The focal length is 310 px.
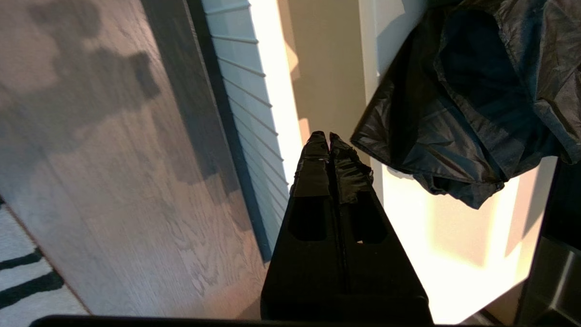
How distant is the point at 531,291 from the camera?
22.90 inches

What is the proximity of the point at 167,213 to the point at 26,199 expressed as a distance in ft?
0.760

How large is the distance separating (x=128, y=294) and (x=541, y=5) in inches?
31.33

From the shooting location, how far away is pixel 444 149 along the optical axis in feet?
0.694

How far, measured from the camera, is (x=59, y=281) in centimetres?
60.6

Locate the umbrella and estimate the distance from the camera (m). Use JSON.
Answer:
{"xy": [485, 93], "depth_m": 0.189}

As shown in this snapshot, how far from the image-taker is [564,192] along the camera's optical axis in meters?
0.473

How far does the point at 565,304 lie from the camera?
635 mm

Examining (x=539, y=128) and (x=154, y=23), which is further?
(x=154, y=23)

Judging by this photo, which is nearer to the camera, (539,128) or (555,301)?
(539,128)

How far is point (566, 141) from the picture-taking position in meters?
0.168

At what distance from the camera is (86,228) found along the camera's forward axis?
596 mm

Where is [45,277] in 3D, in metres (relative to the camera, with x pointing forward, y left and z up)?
(0.592, 0.461, -0.215)

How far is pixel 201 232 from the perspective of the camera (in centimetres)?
69.8

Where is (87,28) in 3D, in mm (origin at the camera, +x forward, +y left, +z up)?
(486, 316, 211)

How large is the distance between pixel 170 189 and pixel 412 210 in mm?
488

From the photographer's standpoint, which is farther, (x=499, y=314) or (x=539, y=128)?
(x=499, y=314)

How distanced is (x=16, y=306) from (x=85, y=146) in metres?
0.335
